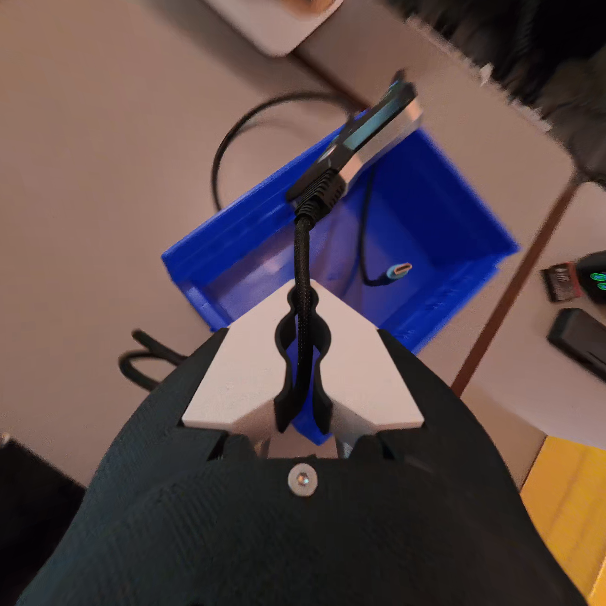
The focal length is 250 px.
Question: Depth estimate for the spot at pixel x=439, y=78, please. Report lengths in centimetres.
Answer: Approximately 39.3 centimetres

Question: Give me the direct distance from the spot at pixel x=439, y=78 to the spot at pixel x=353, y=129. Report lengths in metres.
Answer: Approximately 0.390 metres

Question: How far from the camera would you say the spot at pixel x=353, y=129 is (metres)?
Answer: Approximately 0.150 metres

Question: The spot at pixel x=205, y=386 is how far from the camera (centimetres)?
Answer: Approximately 7.2 centimetres

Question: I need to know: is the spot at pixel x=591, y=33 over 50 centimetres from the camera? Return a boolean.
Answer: True

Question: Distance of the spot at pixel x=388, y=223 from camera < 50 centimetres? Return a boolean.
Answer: True

